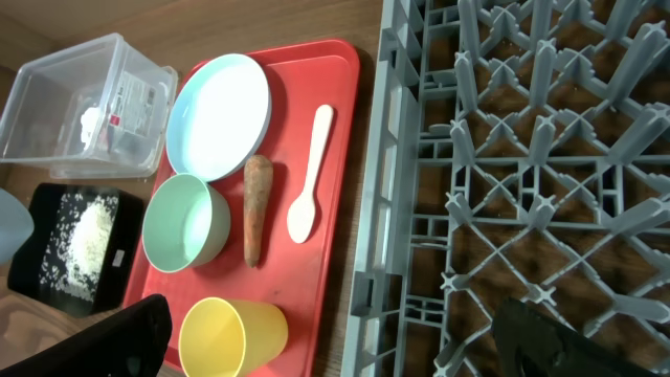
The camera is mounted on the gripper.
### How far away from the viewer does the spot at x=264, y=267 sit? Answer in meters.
Looks like 0.384 meters.

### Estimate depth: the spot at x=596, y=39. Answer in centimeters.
The camera is 27.9 centimeters from the spot at x=596, y=39.

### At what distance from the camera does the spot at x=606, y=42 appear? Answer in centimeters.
Maybe 27.1 centimeters.

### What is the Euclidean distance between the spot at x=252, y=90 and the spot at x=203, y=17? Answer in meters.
Approximately 0.215 meters.

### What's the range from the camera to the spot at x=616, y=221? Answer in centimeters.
23.5 centimeters, roughly.

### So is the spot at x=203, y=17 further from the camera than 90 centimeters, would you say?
Nope.

